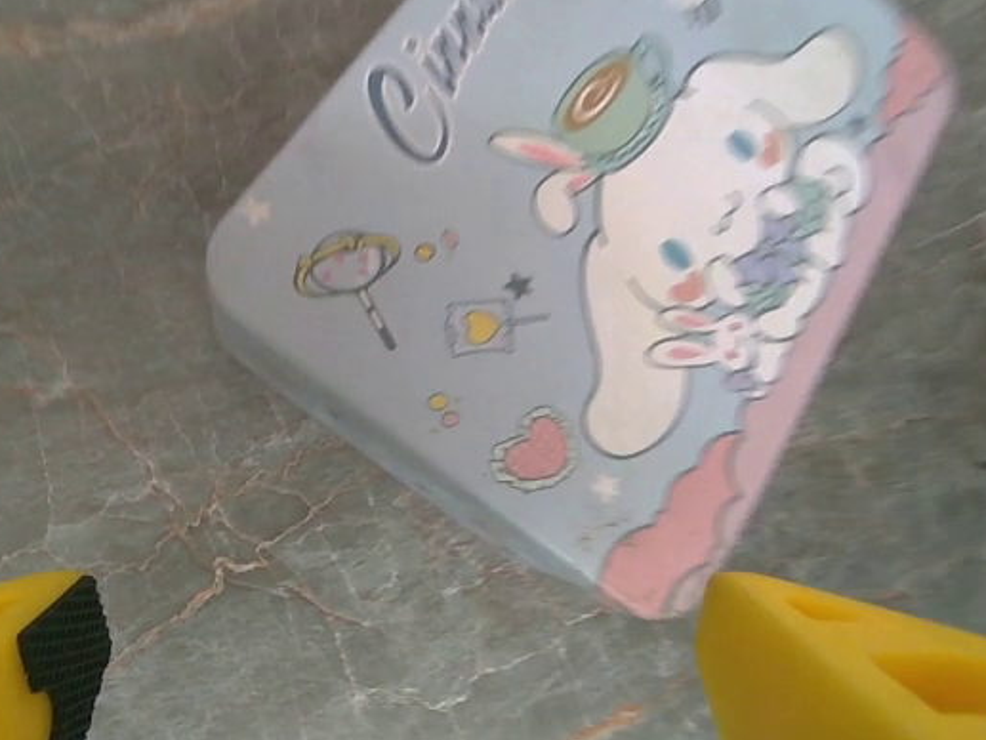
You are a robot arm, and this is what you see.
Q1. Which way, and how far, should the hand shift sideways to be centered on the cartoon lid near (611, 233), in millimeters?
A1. Right 47 mm

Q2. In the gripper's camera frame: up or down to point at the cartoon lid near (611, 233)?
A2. Up

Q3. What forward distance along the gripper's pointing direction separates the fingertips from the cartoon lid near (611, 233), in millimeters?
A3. 90 mm

